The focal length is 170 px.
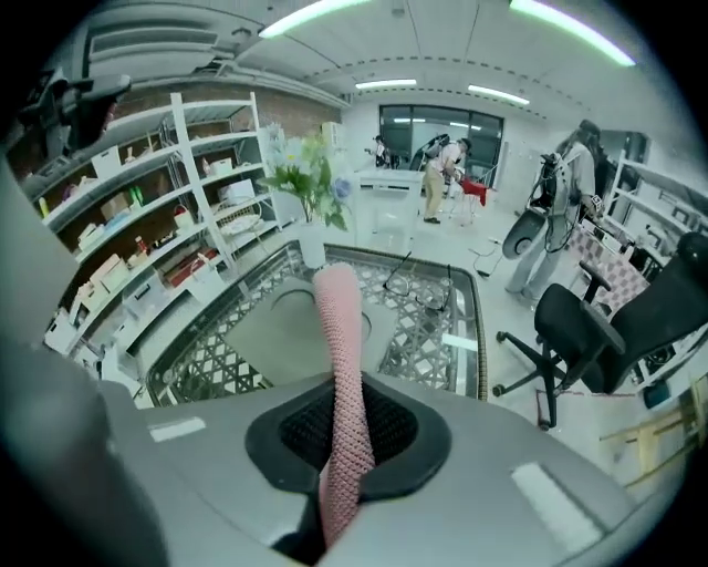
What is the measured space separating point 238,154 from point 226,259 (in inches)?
63.95

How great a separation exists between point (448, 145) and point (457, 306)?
2442 millimetres

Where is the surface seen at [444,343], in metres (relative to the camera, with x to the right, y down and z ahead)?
(0.167, 0.105, 0.281)

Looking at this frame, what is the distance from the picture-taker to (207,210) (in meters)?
1.389

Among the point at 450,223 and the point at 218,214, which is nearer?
the point at 218,214

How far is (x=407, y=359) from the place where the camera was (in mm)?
267

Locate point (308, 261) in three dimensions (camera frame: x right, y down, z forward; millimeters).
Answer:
(-125, -69, 442)

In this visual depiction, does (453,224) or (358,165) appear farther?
(358,165)

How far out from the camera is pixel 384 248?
1849 mm

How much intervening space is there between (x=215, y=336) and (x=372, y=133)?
577.4 cm

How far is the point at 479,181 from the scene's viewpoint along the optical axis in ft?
11.899

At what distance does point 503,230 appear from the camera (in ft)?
7.381

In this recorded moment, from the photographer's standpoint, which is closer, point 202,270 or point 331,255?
point 331,255

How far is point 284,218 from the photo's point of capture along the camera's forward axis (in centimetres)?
248.8

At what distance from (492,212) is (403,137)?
10.173 ft

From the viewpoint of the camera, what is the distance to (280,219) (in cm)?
240.4

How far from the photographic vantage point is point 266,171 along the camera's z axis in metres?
1.875
